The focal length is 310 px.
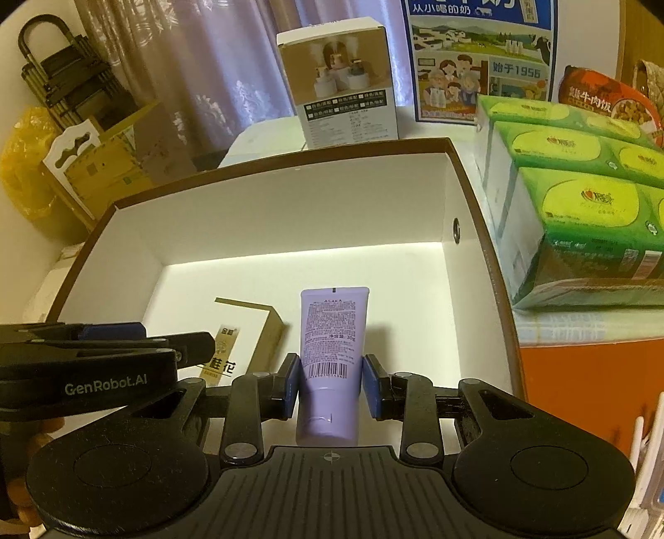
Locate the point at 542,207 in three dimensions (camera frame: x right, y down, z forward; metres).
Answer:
(0.147, -0.056, 0.177)

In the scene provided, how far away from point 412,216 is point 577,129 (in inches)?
8.81

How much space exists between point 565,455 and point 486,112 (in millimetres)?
337

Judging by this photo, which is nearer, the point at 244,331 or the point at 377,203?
the point at 244,331

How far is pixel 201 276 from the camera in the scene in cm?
33.6

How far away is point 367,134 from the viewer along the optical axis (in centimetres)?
40.1

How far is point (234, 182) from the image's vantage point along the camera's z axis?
250mm

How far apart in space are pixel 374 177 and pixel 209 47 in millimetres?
1422

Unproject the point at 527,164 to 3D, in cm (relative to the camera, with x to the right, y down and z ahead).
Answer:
(16.0, -10.0, 20.4)

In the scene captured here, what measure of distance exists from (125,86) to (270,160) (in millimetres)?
1758

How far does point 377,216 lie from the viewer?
10.80 inches

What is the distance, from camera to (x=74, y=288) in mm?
223

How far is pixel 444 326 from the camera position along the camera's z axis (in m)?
0.245

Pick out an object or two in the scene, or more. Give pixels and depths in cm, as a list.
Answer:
- lilac plastic tube [332, 357]: 14.0 cm

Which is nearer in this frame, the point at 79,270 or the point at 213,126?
the point at 79,270

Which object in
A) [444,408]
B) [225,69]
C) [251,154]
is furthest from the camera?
[225,69]

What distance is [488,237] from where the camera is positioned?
148mm

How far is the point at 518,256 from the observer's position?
0.220m
